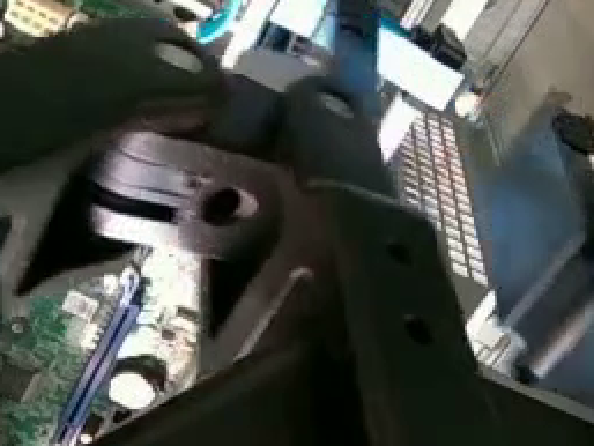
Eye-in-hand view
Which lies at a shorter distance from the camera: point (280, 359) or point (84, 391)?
point (280, 359)
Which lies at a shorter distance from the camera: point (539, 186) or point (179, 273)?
point (539, 186)
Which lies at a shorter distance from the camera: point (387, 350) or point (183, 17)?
point (387, 350)
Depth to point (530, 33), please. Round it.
about 34cm
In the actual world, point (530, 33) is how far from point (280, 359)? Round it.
about 29cm
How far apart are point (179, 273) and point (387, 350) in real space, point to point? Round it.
about 33cm
